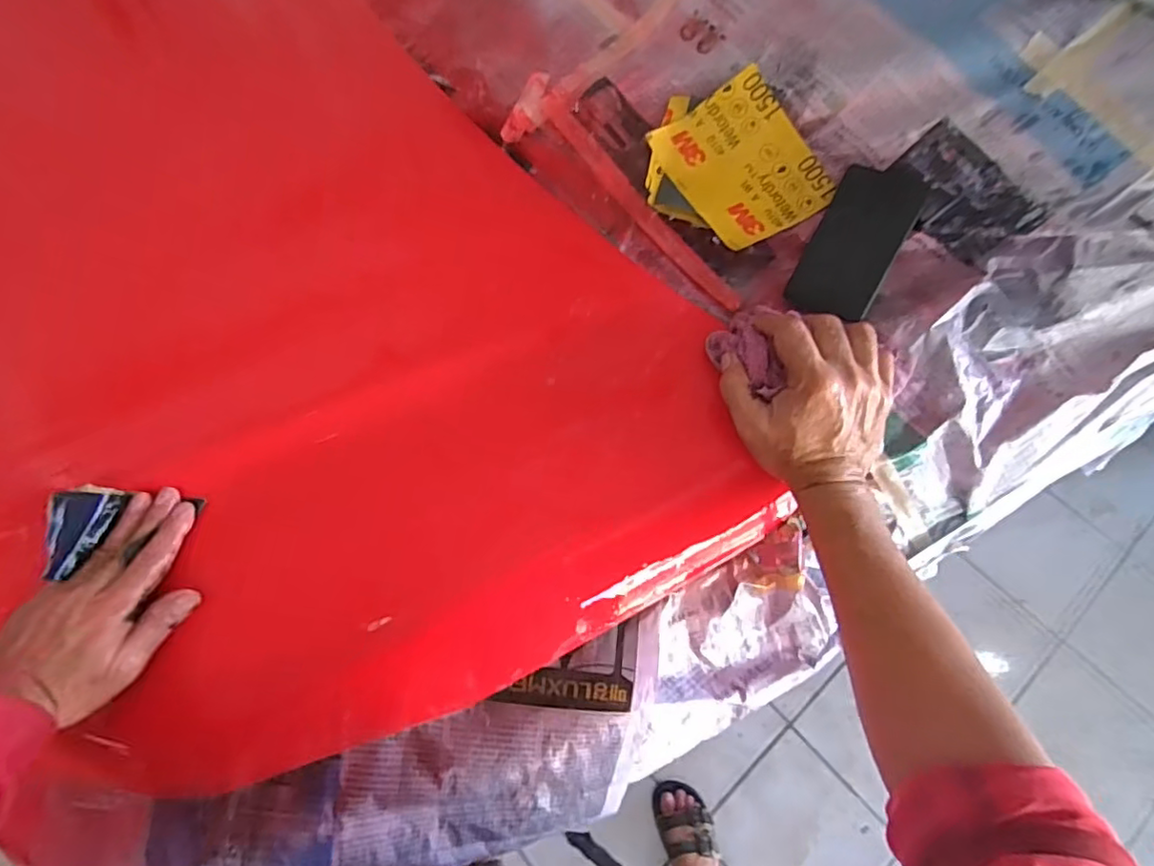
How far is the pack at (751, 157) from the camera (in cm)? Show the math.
Edge pixels: (698, 103), (783, 231)
Actual span ≈ 13.5 cm
Apparent span = √((783 − 698)² + (231 − 103)²) = 154 px
Focal length ≈ 590 px
Distance from the camera = focal length × actual span ÷ apparent span = 590 × 13.5 ÷ 154 = 51.7 cm
